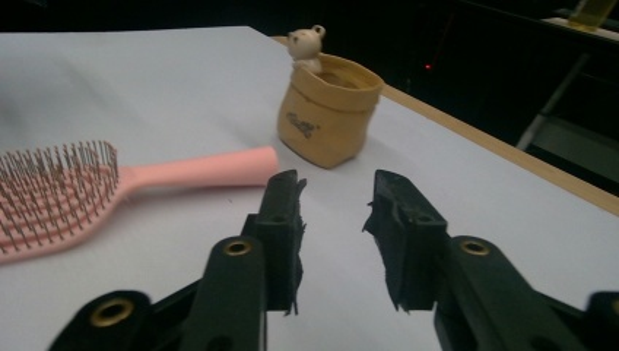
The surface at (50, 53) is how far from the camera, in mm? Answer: around 372 mm
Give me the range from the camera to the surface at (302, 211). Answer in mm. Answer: around 236 mm
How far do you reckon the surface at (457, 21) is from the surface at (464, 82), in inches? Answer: around 12.3 in
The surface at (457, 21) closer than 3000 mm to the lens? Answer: yes
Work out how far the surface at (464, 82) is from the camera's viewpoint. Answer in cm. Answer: around 159.0 cm
